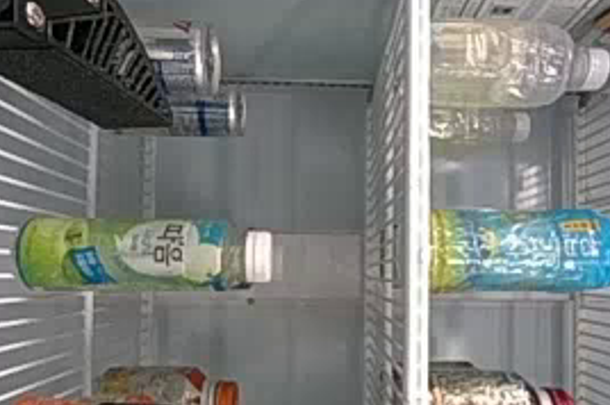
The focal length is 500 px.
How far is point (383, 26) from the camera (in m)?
0.48
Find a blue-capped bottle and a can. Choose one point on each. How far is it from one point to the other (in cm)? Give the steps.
Blue-capped bottle: pixel (556, 251), depth ~ 36.1 cm
Can: pixel (210, 117), depth ~ 48.0 cm
Offset across the image ~ 31.7 cm
Depth offset = 48.0 - 36.1 = 11.9 cm
Total distance = sqrt(offset across the image**2 + depth offset**2) = sqrt(31.7**2 + 11.9**2) = 33.9 cm
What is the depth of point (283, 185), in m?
0.66
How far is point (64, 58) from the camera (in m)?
0.12
